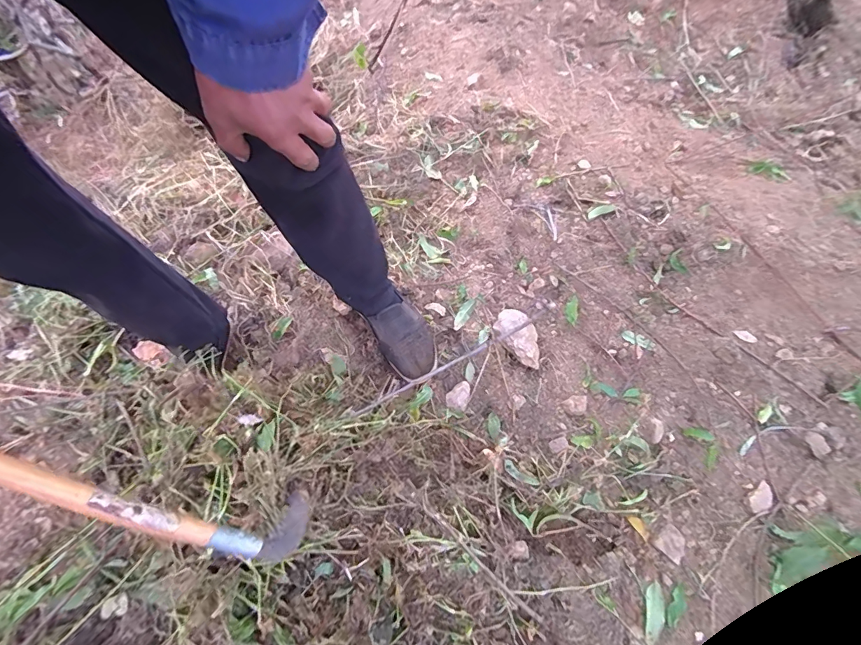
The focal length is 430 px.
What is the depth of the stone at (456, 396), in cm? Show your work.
Edge pixels: (462, 381), (462, 412)
Actual size: about 5.6 cm
Size in pixels = 412 - 381 = 31 px
Distance = focal length * actual size / size in pixels = 430 * 5.6 / 31 = 77.7 cm
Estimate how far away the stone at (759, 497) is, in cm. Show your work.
Edge pixels: (761, 480), (761, 514)
Actual size: about 5.3 cm
Size in pixels = 514 - 480 = 34 px
Distance = focal length * actual size / size in pixels = 430 * 5.3 / 34 = 67.0 cm
